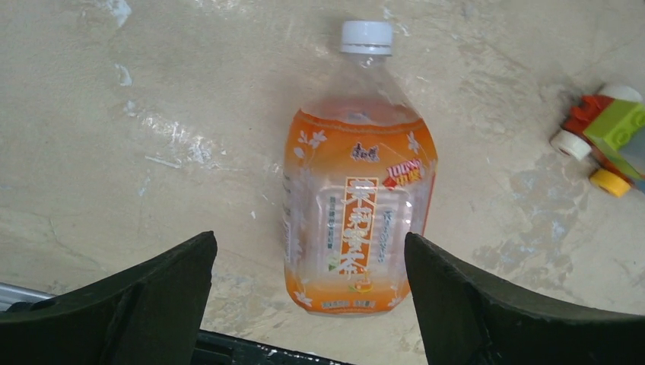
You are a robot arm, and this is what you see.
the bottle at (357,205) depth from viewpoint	19.6 centimeters
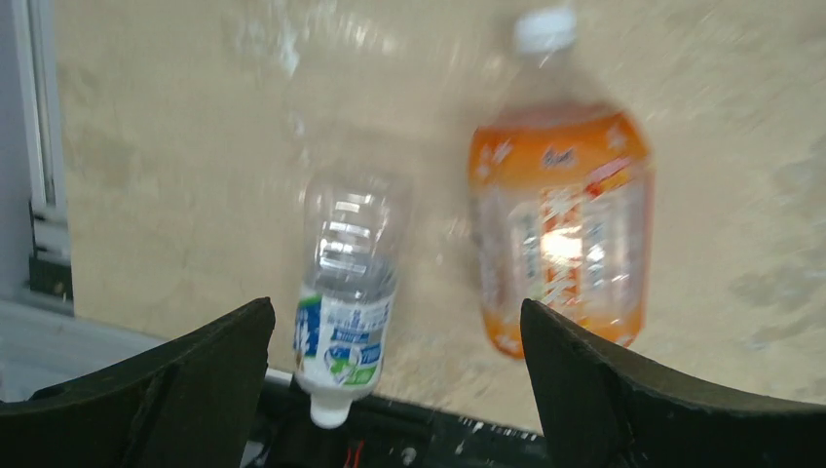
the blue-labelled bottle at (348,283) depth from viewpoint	25.1 centimeters
